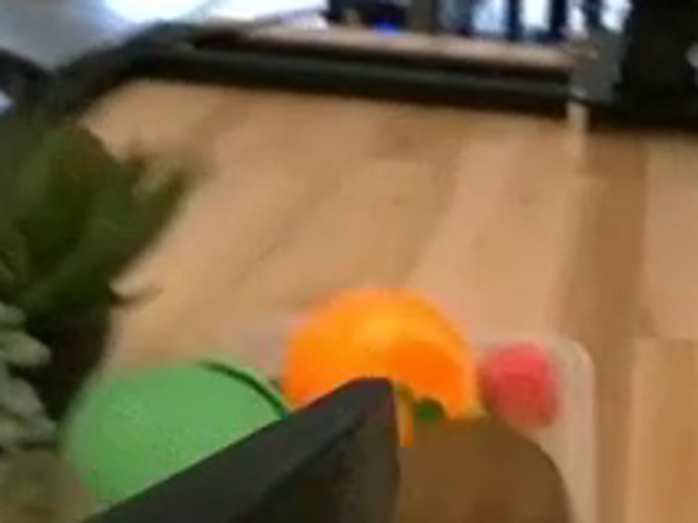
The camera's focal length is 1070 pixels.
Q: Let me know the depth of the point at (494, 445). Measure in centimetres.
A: About 25.7 cm.
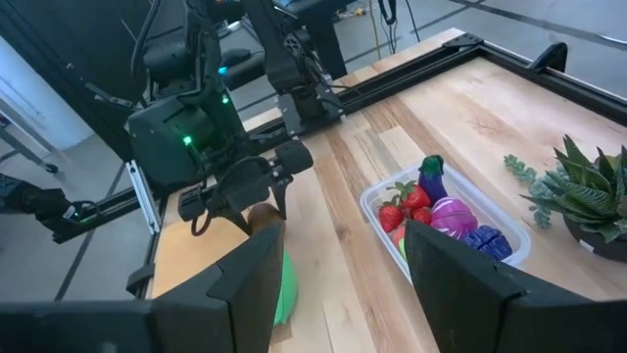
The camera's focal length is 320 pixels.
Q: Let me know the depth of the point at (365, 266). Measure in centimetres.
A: About 40.2 cm.
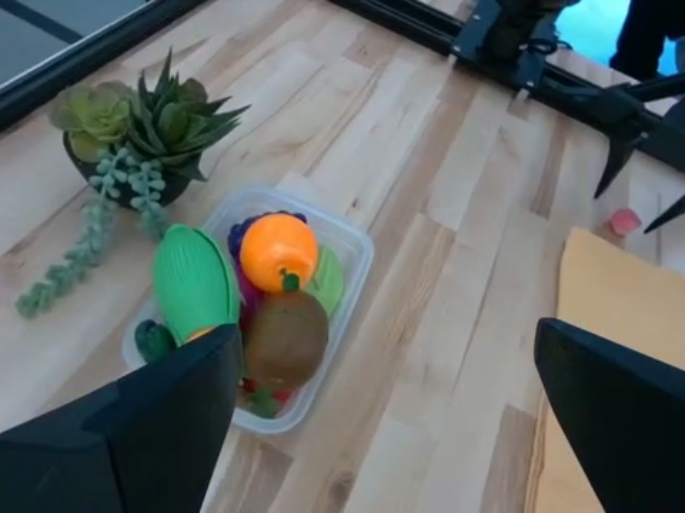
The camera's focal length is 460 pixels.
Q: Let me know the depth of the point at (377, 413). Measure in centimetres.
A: About 34.2 cm.
